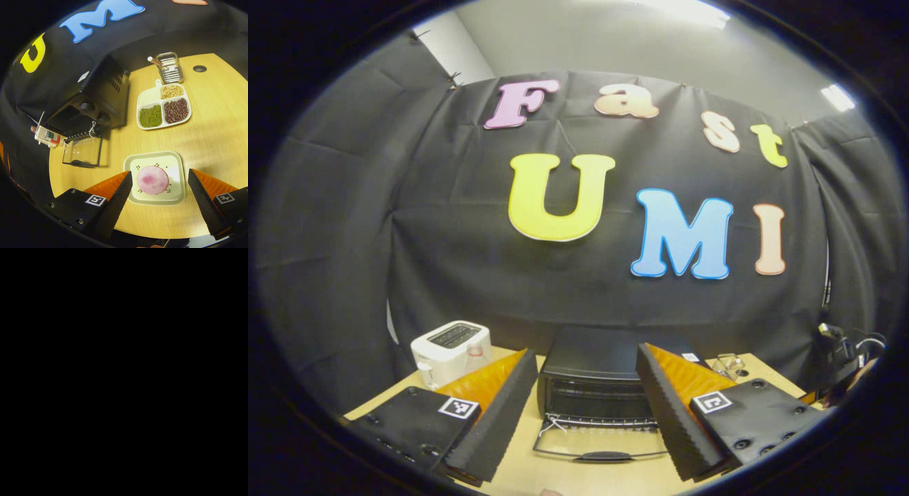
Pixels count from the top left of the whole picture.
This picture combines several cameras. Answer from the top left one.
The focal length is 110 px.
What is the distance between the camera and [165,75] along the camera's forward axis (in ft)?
1.05

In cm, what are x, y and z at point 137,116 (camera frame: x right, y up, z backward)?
(4.0, 2.4, -32.7)

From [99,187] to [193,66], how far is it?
1.681 ft

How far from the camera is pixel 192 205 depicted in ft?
0.47

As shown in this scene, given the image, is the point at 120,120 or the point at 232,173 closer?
the point at 232,173

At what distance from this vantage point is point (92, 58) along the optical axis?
0.43 metres

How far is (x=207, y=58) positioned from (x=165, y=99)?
35.4 centimetres

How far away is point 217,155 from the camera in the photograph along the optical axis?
0.17m

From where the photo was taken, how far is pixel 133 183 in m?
0.25

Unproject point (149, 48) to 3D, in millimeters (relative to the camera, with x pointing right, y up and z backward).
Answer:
(77, 374, -372)

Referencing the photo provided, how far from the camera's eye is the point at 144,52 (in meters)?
0.39

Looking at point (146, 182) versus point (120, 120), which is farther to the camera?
point (120, 120)

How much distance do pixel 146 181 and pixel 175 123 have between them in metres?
0.18

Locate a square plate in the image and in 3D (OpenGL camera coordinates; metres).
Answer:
(178, 165), at (0.116, -0.108, -0.209)

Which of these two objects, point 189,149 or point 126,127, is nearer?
point 189,149

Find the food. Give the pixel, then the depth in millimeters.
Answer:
(152,180), 218 millimeters

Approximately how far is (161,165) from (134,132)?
13.7 cm

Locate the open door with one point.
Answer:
(85, 155)

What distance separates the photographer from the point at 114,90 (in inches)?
13.22

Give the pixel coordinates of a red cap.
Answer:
[33,129]

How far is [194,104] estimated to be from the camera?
257mm

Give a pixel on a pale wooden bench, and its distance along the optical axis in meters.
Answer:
(233, 137), 0.156 meters

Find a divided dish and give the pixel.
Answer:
[162, 106]
